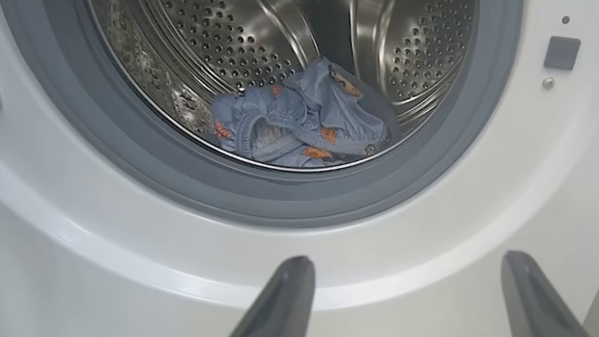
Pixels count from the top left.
- The surface at <552, 241> and the clothes seen at <300, 126>: distance in centimeters? No need to be exact. Write numbers in words.
- twenty-seven centimetres
- What's the distance from my viewpoint to the surface at <481, 70> in centimeters? No need to be exact. Write numbers in words.
- thirty-one centimetres
- Report the depth difference of the surface at <167, 38> with respect to the surface at <219, 153>. Measure in centimeters. No need to be exact. Write numbers in words.
- twenty-two centimetres
